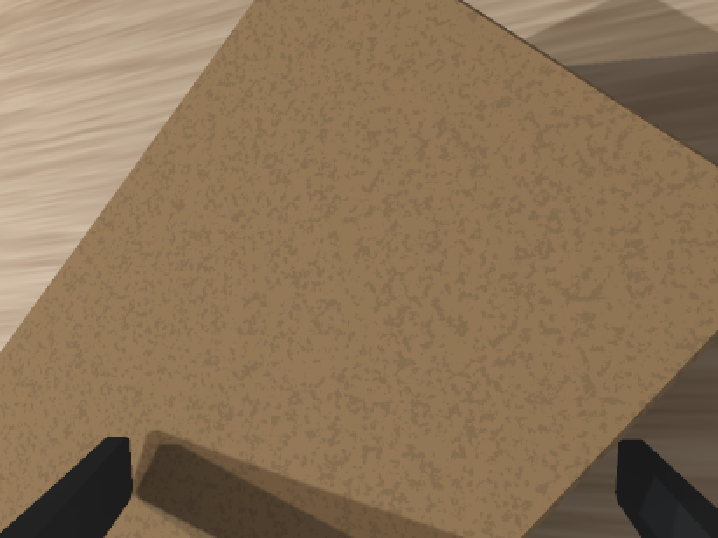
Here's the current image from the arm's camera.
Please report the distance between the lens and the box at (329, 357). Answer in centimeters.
13.0
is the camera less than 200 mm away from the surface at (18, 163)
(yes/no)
No
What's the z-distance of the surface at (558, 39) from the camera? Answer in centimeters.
21.9
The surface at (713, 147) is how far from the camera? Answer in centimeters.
19.5
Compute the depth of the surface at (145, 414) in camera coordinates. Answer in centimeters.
14.7
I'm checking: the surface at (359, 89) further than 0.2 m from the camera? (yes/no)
No
